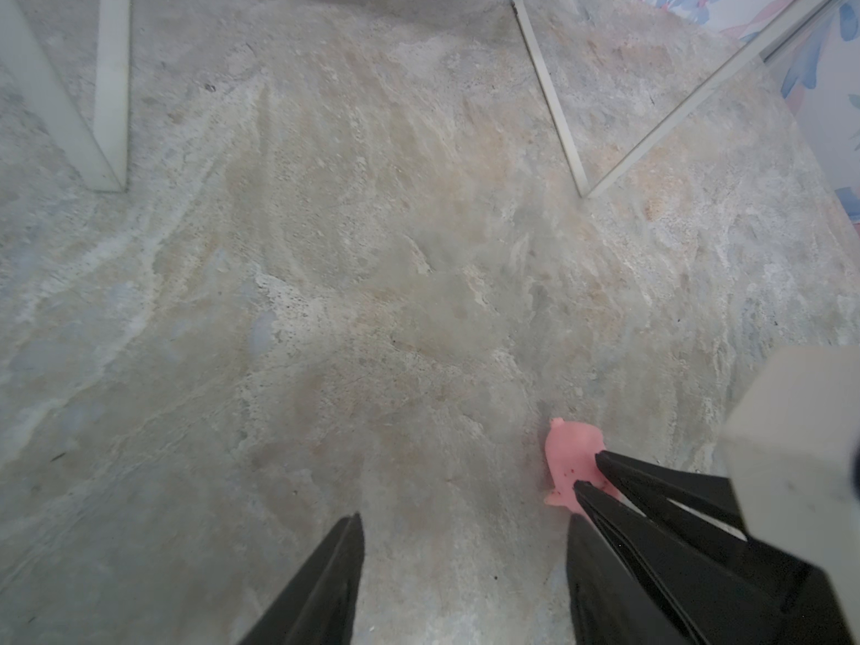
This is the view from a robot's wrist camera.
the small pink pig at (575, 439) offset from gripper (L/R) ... right by 6 centimeters
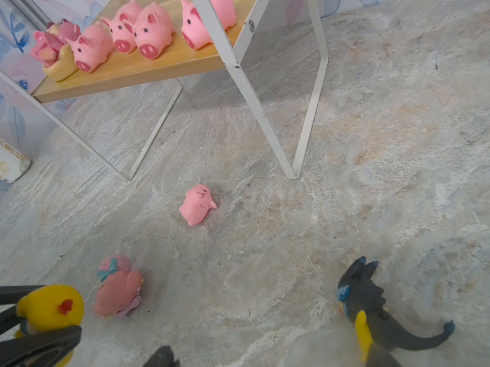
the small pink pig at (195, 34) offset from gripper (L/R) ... left by 6 centimeters
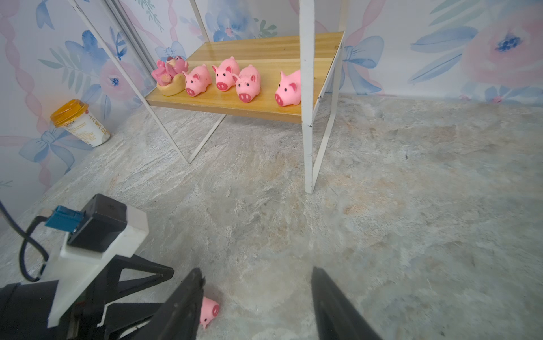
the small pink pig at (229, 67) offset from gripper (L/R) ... left by 5 centimeters
